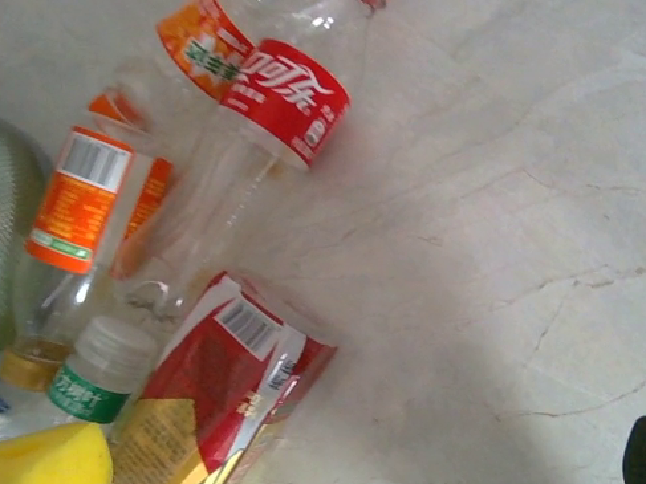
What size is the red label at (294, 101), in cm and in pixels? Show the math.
True size ≈ 5.8 cm
Edges: (243, 64), (330, 128)
Apparent size = √((330 - 243)² + (128 - 64)²) = 108 px
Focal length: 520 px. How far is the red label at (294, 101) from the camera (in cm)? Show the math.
Distance from the camera = focal length × true size / apparent size = 520 × 5.8 / 108 = 27.9 cm
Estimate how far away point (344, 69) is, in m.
0.335
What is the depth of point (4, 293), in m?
0.297
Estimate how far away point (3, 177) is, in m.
0.301
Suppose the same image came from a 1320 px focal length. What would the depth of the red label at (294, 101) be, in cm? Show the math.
Distance from the camera = focal length × true size / apparent size = 1320 × 5.8 / 108 = 70.9 cm
